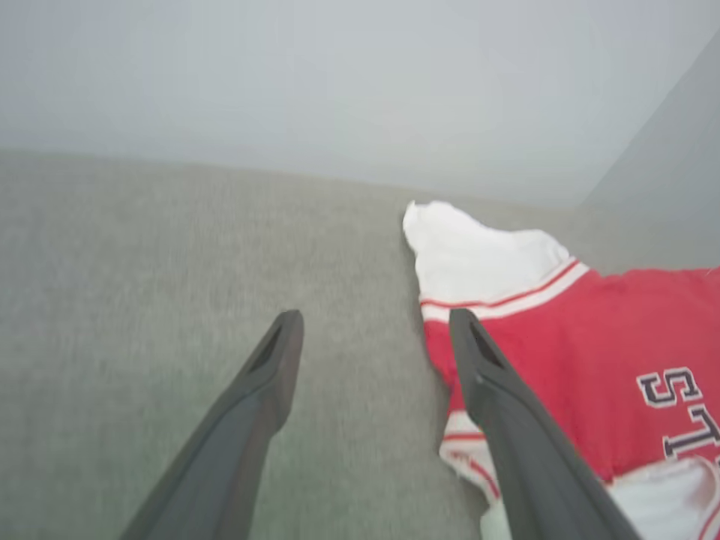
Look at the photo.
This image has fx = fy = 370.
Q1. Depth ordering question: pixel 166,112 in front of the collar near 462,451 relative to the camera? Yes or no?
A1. No.

